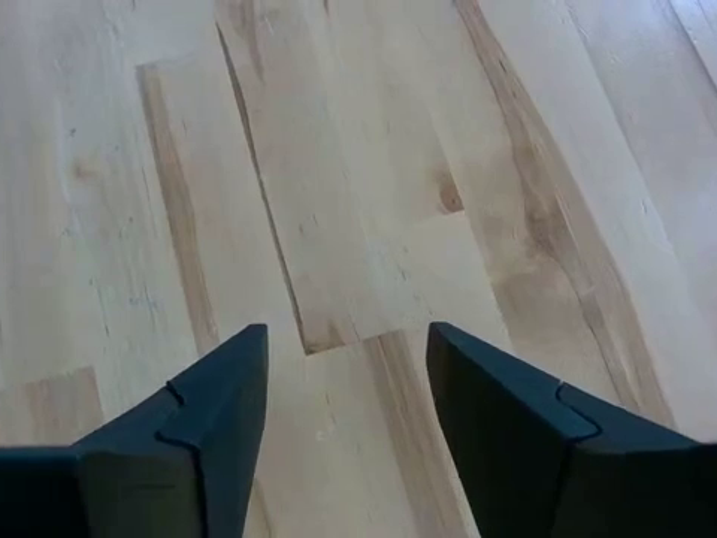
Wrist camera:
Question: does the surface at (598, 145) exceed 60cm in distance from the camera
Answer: No

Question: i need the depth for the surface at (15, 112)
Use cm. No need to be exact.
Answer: Approximately 21cm

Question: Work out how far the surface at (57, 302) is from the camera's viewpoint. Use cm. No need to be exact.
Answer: Approximately 20cm

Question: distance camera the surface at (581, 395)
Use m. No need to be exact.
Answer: Approximately 0.07m

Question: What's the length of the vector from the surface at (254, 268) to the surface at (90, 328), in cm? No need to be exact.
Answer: Approximately 7cm

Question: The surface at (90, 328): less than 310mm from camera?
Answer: Yes

